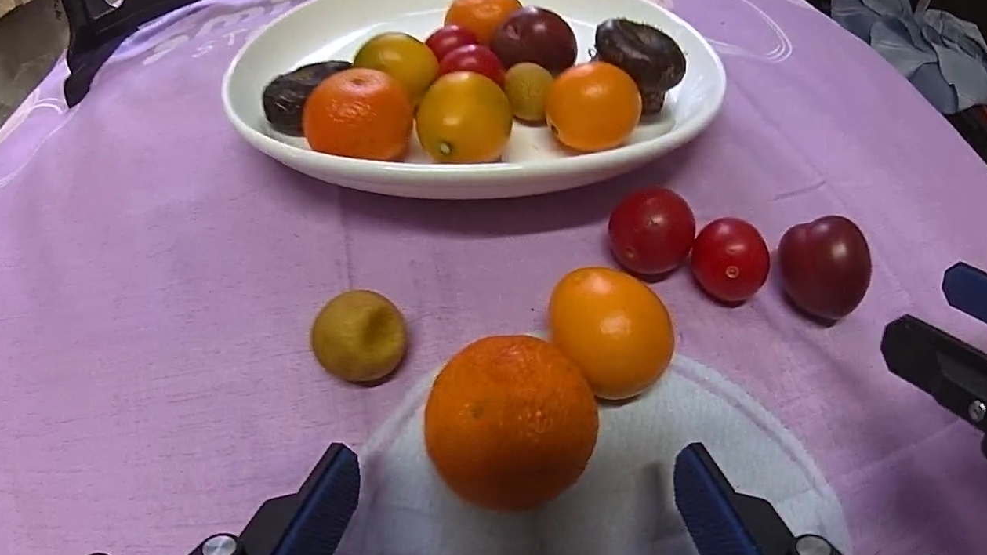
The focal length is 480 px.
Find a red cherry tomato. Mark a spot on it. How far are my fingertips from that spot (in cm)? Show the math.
Where the fingertips would meet: at (514, 452), depth ≈ 13.1 cm
Red cherry tomato: at (650, 226), depth ≈ 15.5 cm
Forward = object depth − fingertip depth = 15.5 − 13.1 = 2.4 cm
Right of the fingertips ≈ 4.5 cm
Down from the fingertips ≈ -6.8 cm
Total distance = √(forward² + right² + down²) = √(2.4² + 4.5² + (-6.8)²) = 8.5 cm
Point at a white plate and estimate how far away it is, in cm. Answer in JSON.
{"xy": [328, 27], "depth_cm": 24.4}
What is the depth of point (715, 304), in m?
0.165
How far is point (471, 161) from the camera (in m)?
0.163
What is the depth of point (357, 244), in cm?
17.0
